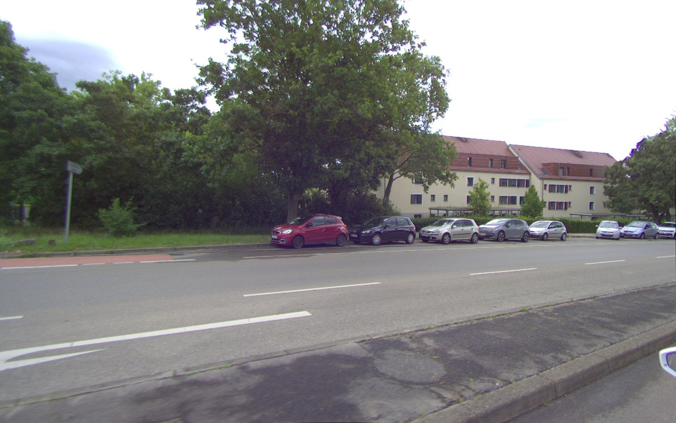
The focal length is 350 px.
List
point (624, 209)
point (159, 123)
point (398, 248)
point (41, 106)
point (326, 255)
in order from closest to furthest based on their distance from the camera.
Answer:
point (326, 255) → point (398, 248) → point (41, 106) → point (159, 123) → point (624, 209)

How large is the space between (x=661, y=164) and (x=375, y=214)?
32293mm

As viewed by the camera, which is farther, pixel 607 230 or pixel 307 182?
pixel 607 230

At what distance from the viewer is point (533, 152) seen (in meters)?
63.0

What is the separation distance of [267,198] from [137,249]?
44.7ft

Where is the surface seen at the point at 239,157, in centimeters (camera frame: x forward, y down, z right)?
(2792, -438, -814)

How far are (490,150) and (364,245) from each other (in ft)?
173

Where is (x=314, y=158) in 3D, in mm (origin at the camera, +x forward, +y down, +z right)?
(17123, -2642, -1281)

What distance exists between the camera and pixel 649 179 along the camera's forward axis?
37.3 metres

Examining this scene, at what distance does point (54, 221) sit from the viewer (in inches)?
787

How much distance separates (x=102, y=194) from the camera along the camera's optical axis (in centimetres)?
2008

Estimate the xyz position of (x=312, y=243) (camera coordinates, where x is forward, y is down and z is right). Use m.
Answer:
(16.37, 1.31, -1.34)

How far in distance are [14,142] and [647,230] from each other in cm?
4906

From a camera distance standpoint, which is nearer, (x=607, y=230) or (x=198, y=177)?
(x=198, y=177)

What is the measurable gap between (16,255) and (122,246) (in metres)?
2.73

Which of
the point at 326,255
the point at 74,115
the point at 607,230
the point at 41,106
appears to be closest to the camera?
the point at 326,255

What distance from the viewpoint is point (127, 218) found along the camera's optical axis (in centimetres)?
1521

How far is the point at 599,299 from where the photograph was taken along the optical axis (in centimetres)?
592

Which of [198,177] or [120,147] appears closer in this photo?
[120,147]

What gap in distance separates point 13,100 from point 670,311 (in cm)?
2536

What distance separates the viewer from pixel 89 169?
19.9 meters

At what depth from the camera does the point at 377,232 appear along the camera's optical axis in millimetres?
17705

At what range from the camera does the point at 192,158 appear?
18825 millimetres
